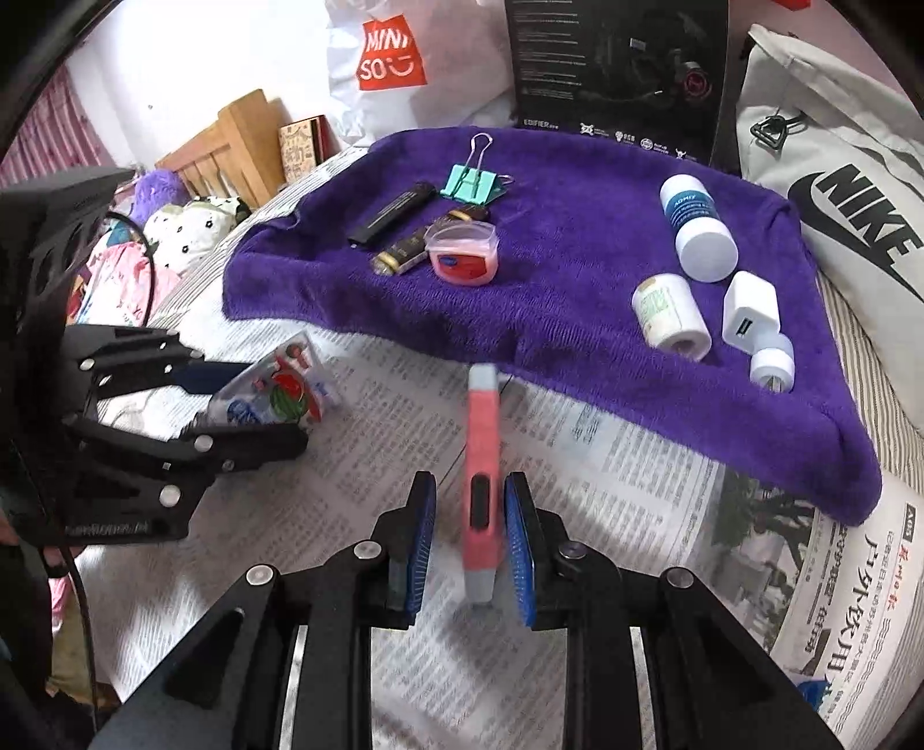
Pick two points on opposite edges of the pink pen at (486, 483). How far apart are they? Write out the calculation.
Real size: about 1.1 cm
Edge pixels: (464, 483), (499, 483)
Size in pixels = 499 - 464 = 35 px
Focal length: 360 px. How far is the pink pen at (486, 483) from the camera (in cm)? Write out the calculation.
Distance = focal length * real size / size in pixels = 360 * 1.1 / 35 = 11.3 cm
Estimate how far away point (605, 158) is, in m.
0.213
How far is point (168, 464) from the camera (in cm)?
8.7
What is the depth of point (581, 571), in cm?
6.9
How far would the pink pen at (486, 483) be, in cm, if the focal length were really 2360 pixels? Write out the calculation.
Distance = focal length * real size / size in pixels = 2360 * 1.1 / 35 = 74.2 cm
